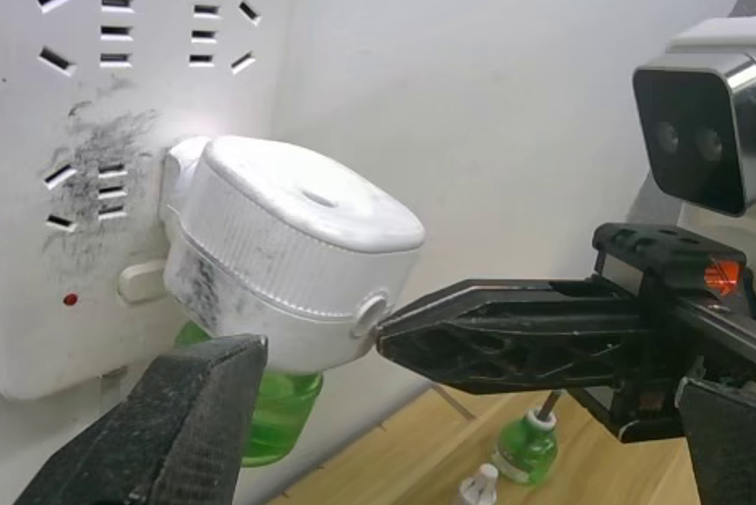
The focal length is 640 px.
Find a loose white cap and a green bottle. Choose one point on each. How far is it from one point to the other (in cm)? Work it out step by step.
Loose white cap: at (476, 496), depth ~ 41.5 cm
Green bottle: at (273, 416), depth ~ 17.8 cm
Offset in the image plane ~ 11.0 cm
Depth offset = 41.5 - 17.8 = 23.7 cm
Total distance = sqrt(offset in the image plane**2 + depth offset**2) = sqrt(11.0**2 + 23.7**2) = 26.1 cm
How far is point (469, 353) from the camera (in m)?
0.161
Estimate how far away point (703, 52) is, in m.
0.156
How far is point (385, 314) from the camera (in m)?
0.164
